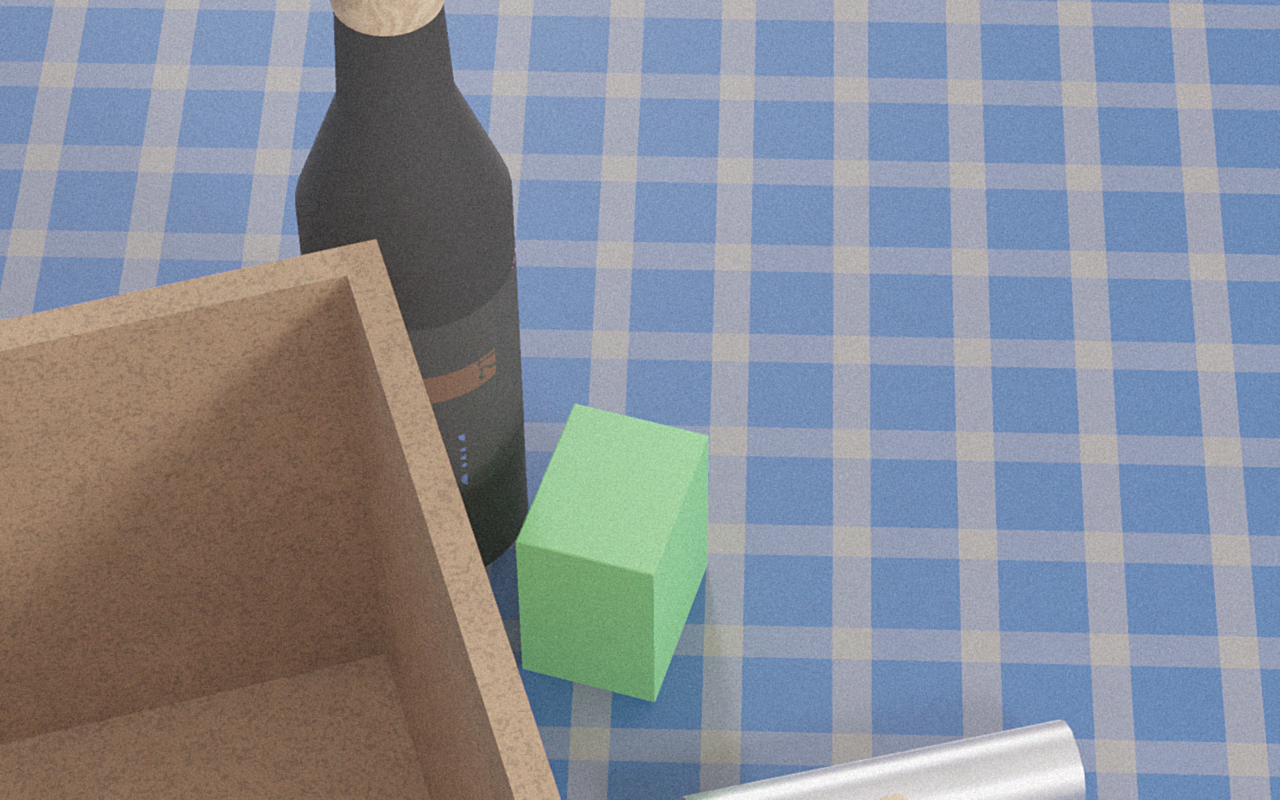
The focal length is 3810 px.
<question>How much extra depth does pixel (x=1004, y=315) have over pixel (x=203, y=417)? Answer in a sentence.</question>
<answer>The front-to-back separation from pixel (x=203, y=417) back to pixel (x=1004, y=315) is 18.8 centimetres.</answer>
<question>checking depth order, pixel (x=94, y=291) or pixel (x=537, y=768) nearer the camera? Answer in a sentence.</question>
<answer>Between pixel (x=94, y=291) and pixel (x=537, y=768), the one that comes first in depth is pixel (x=537, y=768).</answer>
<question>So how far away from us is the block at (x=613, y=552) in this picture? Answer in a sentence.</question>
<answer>From the lens, the block at (x=613, y=552) is about 106.4 centimetres away.</answer>
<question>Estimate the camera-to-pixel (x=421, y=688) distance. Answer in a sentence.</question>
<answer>From the lens, pixel (x=421, y=688) is about 103.5 centimetres away.</answer>
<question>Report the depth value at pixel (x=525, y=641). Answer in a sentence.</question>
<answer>The estimated depth of pixel (x=525, y=641) from the camera is 110.3 centimetres.</answer>
